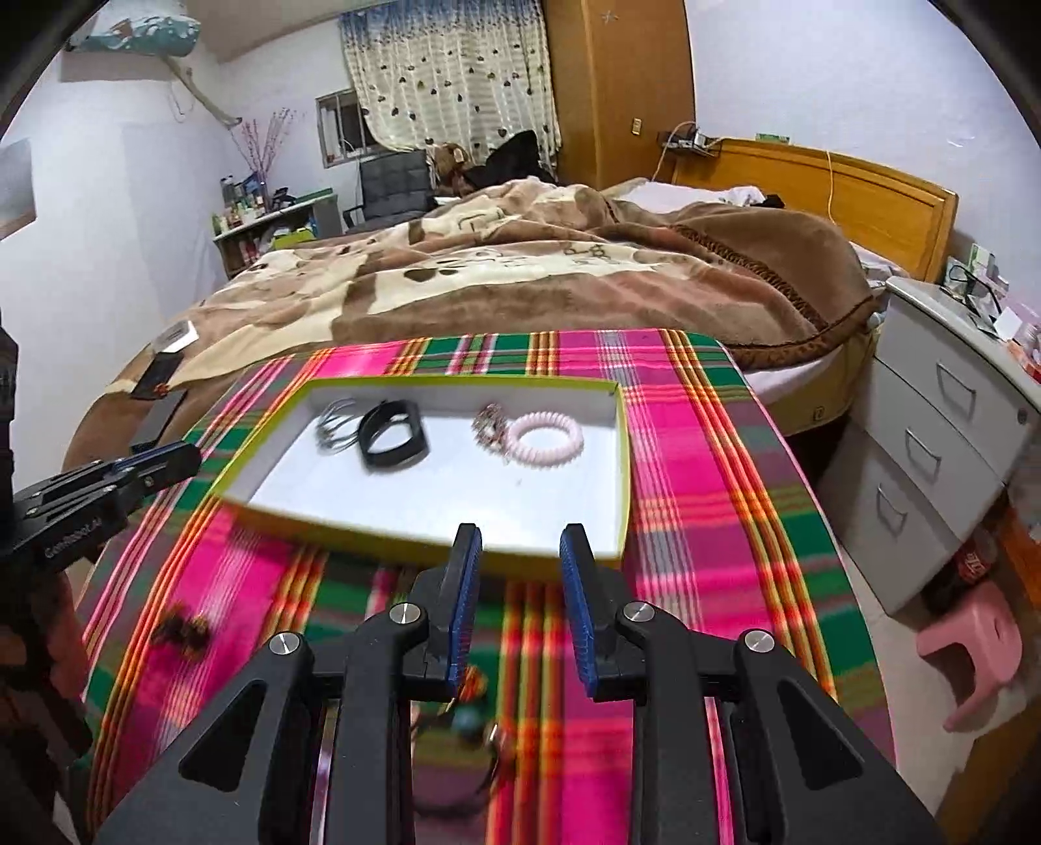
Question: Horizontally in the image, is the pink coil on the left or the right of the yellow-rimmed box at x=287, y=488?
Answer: right

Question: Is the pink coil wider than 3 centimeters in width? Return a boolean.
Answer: true

